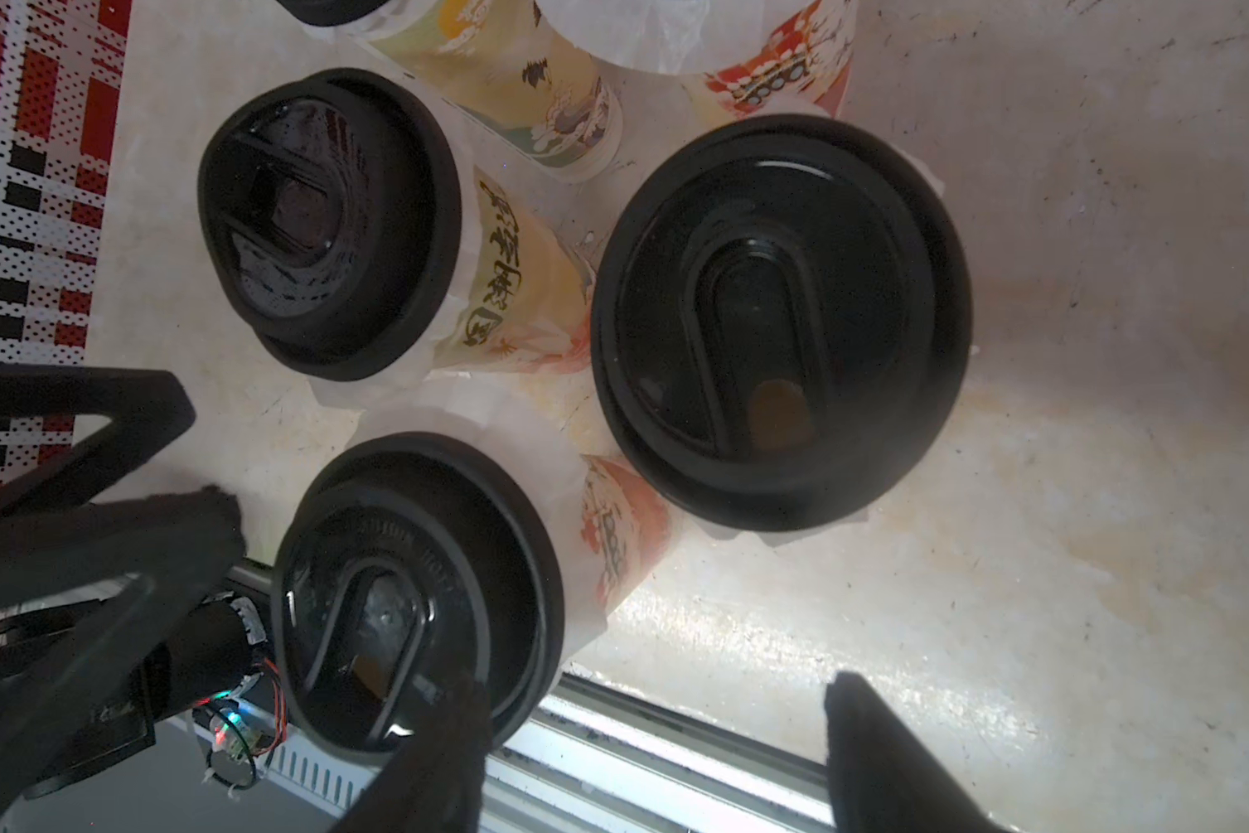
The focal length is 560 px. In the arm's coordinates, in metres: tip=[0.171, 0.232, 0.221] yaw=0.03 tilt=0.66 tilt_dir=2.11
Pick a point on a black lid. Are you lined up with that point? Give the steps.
Black lid: pixel (327, 171)
Spot straight below the gripper: (796, 554)
Offset right in the image ≈ -0.110 m
Offset up in the image ≈ 0.120 m
Image right, in the arm's axes = (cos(yaw), sin(yaw)) = (cos(0.03), sin(0.03)) = (1.000, 0.030)
Image up, in the arm's axes = (-sin(yaw), cos(yaw)) = (-0.030, 1.000)
Move = offset right × image right + offset up × image up = -0.110 × (1.000, 0.030) + 0.120 × (-0.030, 1.000) = (-0.114, 0.117) m
Goal = tip + move = (0.171, 0.232) + (-0.114, 0.117) = (0.057, 0.349) m
Length of the move = √((-0.114)² + 0.117²) = 0.163 m
Lined up (within 0.02 m)? 0.163 ≥ 0.02, so no
